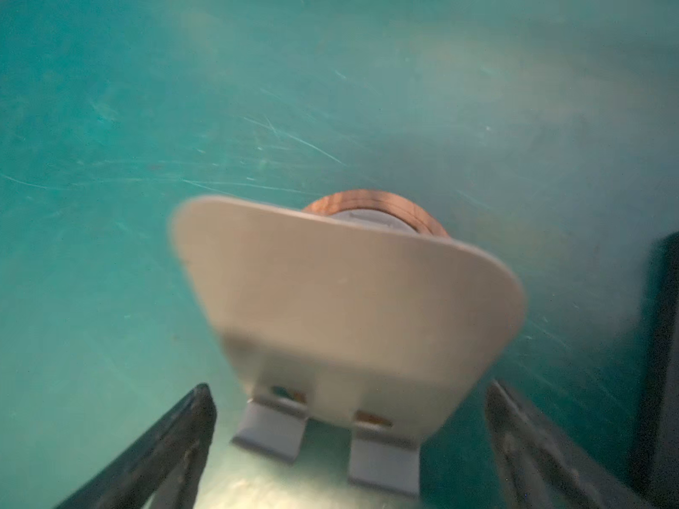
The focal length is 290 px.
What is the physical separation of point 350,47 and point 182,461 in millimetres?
202

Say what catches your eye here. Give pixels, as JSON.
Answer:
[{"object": "grey stand", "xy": [348, 309]}]

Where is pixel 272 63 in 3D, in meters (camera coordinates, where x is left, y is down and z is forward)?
(0.042, -0.112, 0.176)

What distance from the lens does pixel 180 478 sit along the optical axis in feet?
0.28

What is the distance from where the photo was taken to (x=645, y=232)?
0.12m

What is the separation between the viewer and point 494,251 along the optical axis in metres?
0.13

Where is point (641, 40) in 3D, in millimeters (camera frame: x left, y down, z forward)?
(-162, -107, 150)

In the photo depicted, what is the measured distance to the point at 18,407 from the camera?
137 millimetres

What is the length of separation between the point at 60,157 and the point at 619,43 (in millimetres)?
330

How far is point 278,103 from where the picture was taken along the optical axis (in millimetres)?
167

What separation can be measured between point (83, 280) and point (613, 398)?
246 mm

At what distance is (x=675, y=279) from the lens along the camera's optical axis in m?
0.12

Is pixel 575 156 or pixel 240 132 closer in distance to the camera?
pixel 575 156

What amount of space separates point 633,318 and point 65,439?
24.9 cm

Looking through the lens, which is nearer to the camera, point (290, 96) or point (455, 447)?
point (455, 447)

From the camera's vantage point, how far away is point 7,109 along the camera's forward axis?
0.19 m

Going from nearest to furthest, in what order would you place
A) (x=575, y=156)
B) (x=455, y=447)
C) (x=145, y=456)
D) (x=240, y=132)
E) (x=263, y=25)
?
(x=145, y=456) < (x=455, y=447) < (x=575, y=156) < (x=240, y=132) < (x=263, y=25)

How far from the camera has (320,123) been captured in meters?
0.16
